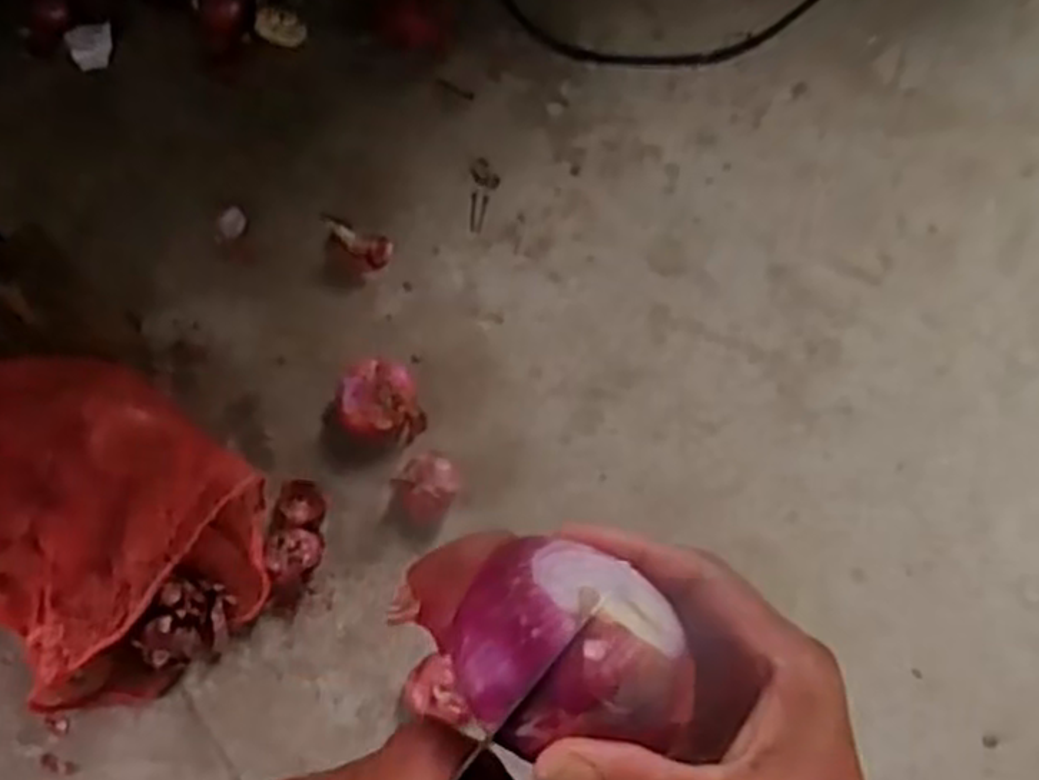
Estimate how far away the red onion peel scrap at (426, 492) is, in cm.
127.6
